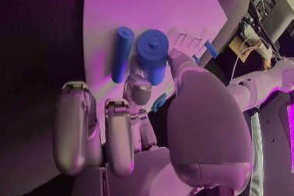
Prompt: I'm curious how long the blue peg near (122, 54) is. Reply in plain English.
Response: About 0.05 metres.

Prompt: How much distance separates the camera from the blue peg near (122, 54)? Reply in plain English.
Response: Looks like 0.09 metres.

